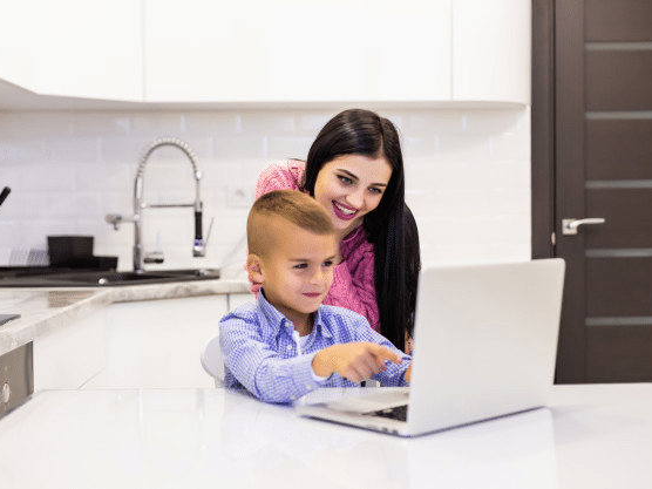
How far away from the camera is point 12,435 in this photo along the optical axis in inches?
44.1

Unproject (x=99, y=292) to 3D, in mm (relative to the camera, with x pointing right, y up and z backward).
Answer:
(-641, -136, -2548)

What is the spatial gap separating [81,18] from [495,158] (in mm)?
1629

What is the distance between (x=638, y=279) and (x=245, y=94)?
169cm

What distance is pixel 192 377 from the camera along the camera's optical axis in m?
2.80

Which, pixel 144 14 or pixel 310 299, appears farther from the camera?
pixel 144 14

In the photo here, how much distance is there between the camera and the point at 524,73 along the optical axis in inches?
133

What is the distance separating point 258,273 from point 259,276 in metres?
0.01

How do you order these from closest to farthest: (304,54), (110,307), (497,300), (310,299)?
(497,300) → (310,299) → (110,307) → (304,54)

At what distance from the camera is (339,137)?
1895 millimetres

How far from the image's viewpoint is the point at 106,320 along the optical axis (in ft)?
8.71

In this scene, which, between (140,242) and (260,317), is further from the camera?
(140,242)

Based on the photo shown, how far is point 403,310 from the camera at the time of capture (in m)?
1.93

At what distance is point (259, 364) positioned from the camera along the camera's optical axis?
1343 millimetres

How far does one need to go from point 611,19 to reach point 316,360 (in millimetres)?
2767

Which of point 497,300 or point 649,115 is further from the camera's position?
point 649,115

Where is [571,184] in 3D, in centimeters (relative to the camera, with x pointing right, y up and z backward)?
(97, 24, -354)

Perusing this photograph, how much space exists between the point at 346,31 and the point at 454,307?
2.27 meters

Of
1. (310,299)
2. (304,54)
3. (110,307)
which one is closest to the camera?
(310,299)

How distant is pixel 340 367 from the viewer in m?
1.22

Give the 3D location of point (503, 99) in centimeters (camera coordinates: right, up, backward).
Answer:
(66, 54, -333)

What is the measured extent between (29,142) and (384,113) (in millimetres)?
1360

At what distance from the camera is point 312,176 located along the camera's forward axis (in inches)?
76.6
